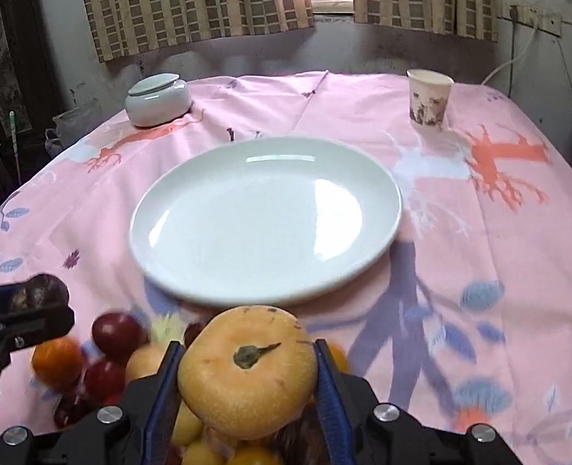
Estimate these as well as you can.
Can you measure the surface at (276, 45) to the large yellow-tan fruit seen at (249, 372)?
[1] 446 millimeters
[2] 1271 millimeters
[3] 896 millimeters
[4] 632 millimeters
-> [2]
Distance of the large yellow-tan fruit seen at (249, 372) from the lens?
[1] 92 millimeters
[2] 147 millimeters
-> [1]
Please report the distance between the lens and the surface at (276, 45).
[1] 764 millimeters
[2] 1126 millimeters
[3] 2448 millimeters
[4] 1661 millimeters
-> [2]
